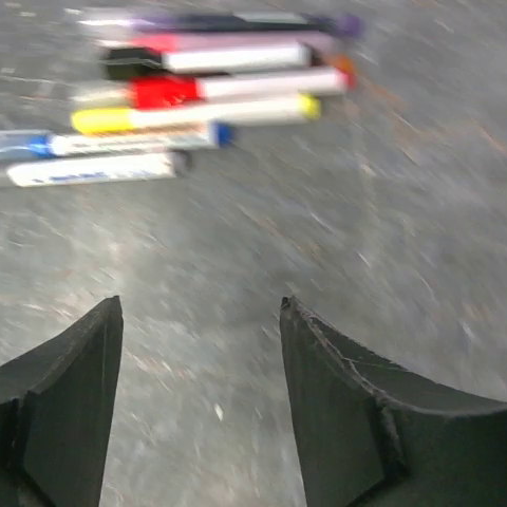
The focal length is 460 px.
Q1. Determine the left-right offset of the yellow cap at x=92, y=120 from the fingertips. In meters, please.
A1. Left: 0.057 meters.

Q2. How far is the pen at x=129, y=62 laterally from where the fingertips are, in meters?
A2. Left: 0.037 meters.

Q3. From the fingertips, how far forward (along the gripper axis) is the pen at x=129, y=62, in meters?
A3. 0.135 meters.

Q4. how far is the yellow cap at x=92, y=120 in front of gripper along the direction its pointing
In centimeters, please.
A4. 12.0 centimeters.

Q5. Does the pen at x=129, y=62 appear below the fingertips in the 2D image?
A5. No.

